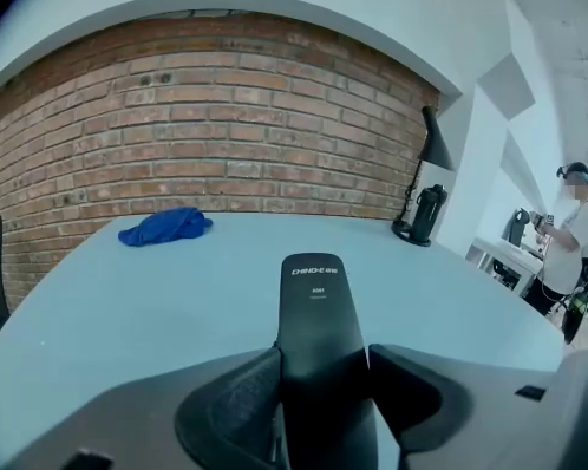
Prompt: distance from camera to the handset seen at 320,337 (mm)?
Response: 87 mm.

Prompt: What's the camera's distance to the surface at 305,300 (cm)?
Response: 10.1 cm.

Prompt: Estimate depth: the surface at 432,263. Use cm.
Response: 40.9 cm.

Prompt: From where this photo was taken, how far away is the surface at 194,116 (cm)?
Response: 48.7 cm.

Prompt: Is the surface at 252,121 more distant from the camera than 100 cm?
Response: No.

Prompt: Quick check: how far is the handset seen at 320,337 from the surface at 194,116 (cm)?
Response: 66.9 cm.

